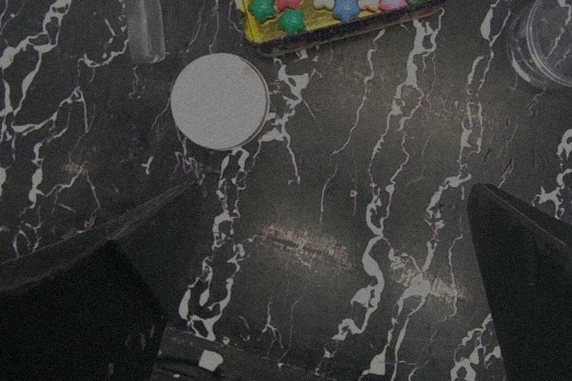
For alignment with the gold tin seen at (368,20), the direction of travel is right.
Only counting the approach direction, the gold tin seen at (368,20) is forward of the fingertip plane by 22.4 cm.
